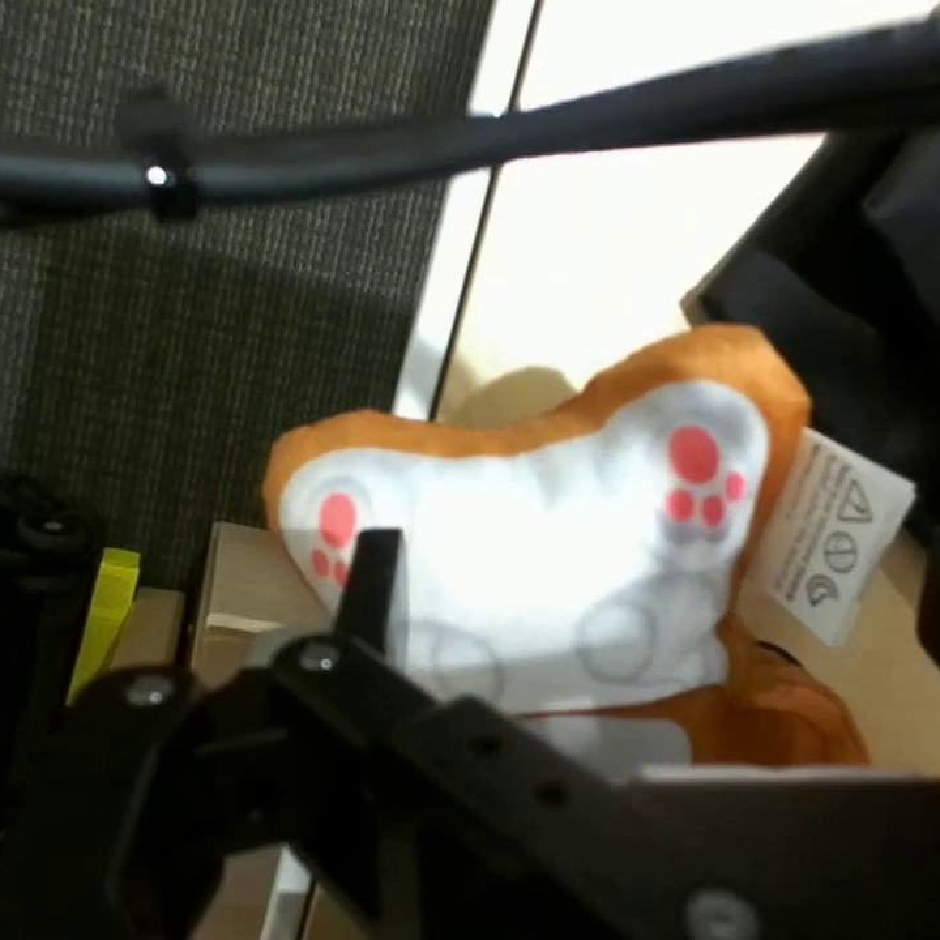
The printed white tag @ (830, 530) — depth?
Depth: 6.6 in.
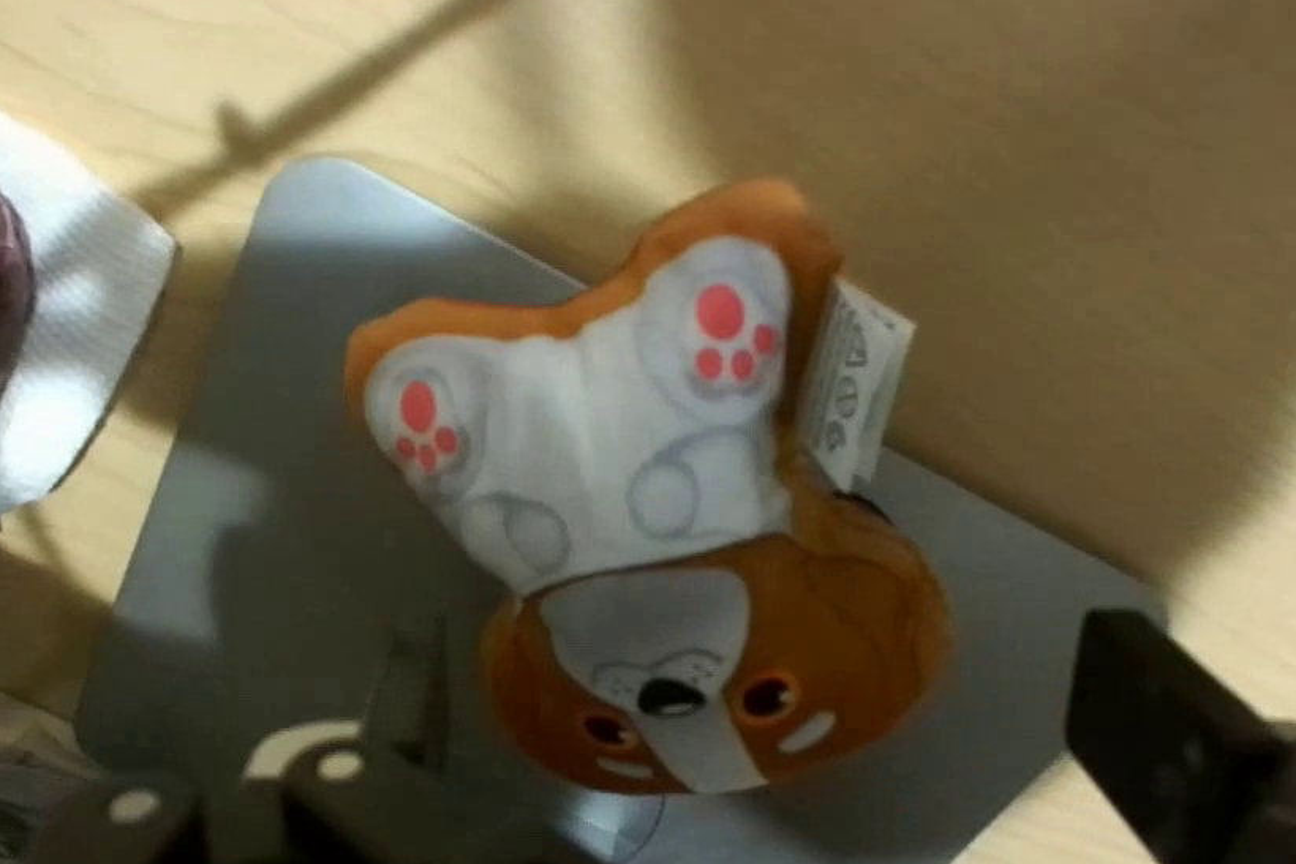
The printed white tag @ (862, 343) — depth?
Depth: 8.2 in.
